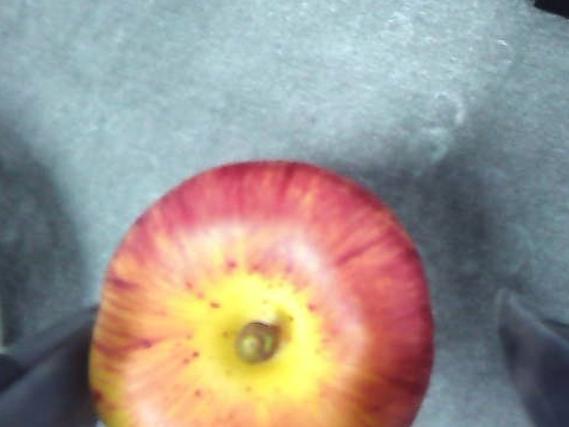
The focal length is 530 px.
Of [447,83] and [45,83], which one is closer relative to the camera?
[447,83]

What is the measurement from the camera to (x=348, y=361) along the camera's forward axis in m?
0.090

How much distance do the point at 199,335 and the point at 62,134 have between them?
0.369 ft

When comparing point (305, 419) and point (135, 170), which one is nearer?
point (305, 419)

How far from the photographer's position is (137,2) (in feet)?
0.604

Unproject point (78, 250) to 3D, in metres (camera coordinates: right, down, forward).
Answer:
(-0.064, 0.011, 0.170)

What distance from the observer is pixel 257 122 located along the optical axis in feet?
0.552

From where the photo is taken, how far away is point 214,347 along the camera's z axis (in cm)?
9.5

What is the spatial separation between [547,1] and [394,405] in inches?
5.19

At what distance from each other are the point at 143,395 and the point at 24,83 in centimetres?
13.4

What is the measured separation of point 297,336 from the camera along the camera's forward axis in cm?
9.4

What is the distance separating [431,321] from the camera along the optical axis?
97mm

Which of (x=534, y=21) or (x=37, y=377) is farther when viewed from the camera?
(x=534, y=21)

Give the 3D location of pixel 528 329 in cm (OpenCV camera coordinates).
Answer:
(5.3, 2.5, 11.5)

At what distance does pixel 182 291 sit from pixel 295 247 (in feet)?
0.070

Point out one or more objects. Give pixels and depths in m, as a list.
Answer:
- apple (262, 329): 0.094 m

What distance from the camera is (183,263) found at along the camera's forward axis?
0.096 m

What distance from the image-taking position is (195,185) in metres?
0.101
